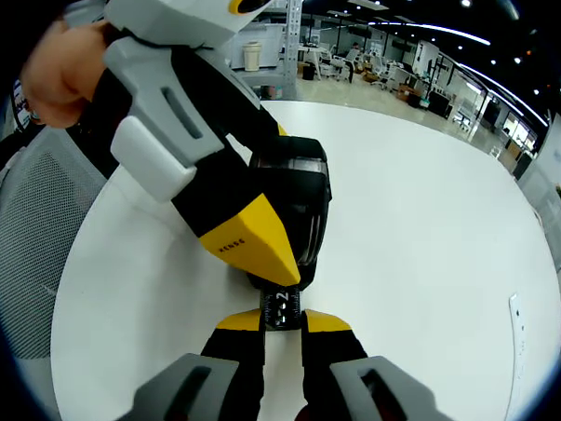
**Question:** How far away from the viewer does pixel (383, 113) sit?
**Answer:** I'd estimate 248.4 centimetres.

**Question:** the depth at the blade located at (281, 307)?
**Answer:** Roughly 10.8 centimetres.

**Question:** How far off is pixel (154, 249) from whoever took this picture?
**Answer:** The depth is 15.2 centimetres.

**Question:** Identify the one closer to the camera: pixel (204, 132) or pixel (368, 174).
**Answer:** Closer: pixel (204, 132)

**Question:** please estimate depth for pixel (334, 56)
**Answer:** Somewhere near 339.6 centimetres.

